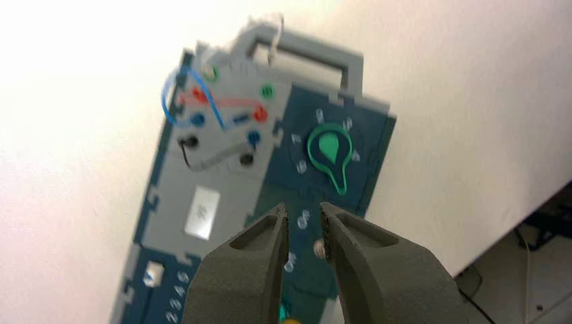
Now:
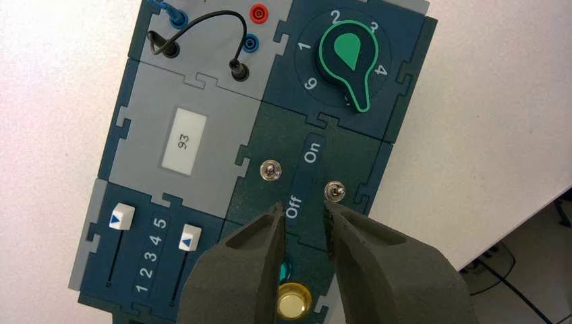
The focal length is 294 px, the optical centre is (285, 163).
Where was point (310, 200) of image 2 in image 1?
[303, 255]
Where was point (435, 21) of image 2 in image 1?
[394, 119]
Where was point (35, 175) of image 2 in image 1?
[66, 229]
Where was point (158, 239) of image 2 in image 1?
[182, 291]
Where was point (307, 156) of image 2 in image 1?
[299, 223]
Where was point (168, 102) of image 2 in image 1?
[190, 182]
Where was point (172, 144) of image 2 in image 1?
[193, 215]
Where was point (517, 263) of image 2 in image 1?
[483, 282]
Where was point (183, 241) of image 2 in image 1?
hidden
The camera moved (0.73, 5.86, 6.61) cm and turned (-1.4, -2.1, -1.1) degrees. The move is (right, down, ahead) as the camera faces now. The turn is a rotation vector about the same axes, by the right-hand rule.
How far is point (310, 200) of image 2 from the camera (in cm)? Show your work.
Same point in image 1: (303, 255)
Lens distortion: small
Corrected for the turn = (303, 255) rotated by (1.4, 2.1, 1.1) degrees = (312, 248)
Disparity in y = 248 − 200 = 48 px
Pixels from centre = 248 − 163 = 85 px
Depth = (focal length × move down − pixels from centre × move ahead) / disparity = (294 × 5.86 − 85 × 6.61) / 48 = (1722.84 − 561.85) / 48 = 1160.99 / 48 = 24.2 cm
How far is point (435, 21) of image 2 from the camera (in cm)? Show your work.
Same point in image 1: (394, 119)
Lens distortion: small
Corrected for the turn = (394, 119) rotated by (1.4, 2.1, 1.1) degrees = (408, 113)
Disparity in y = 113 − 21 = 92 px
Pixels from centre = 113 − 163 = -50 px
Depth = (focal length × move down − pixels from centre × move ahead) / disparity = (294 × 5.86 − (-50) × 6.61) / 92 = (1722.84 − (-330.5)) / 92 = 2053.34 / 92 = 22.3 cm
